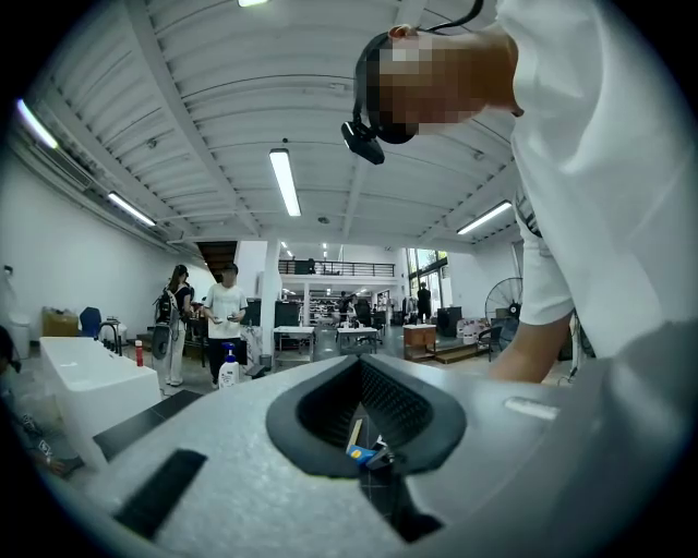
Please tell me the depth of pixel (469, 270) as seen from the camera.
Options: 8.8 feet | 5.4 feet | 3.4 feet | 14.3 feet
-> 14.3 feet
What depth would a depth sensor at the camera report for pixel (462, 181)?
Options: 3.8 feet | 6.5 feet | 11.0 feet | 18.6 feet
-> 6.5 feet
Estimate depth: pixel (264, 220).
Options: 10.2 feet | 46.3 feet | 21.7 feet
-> 10.2 feet
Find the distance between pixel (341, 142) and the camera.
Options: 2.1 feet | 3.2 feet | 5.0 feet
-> 5.0 feet
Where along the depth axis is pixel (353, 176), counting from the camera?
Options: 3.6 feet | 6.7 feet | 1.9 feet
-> 6.7 feet
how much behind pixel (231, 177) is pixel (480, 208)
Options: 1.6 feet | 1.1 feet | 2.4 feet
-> 2.4 feet
